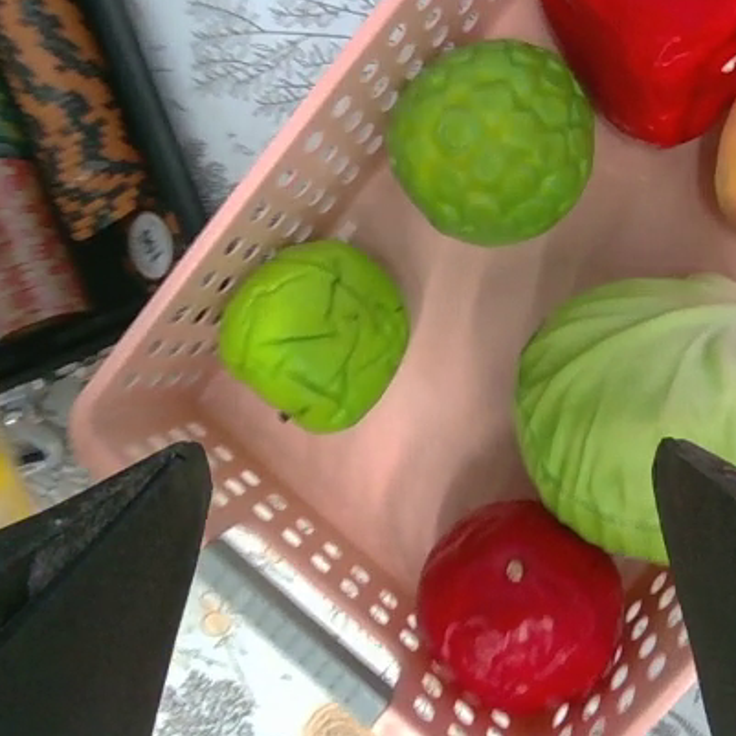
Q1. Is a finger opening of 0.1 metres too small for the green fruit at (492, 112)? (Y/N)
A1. N

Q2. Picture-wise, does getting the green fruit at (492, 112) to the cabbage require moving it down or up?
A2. Down

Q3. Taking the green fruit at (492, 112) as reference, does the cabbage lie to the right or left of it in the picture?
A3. Right

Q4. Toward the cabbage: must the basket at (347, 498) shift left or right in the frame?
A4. Right

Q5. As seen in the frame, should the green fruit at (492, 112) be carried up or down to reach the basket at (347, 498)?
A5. Down

